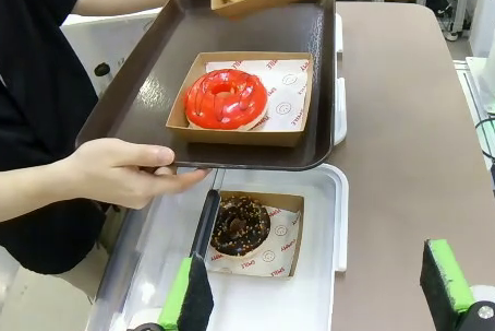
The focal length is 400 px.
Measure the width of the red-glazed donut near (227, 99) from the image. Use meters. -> 0.087 meters
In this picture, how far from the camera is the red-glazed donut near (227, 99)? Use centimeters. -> 40.0 centimeters
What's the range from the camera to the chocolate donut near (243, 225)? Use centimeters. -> 54.7 centimeters
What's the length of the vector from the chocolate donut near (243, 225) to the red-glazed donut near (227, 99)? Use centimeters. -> 21.7 centimeters
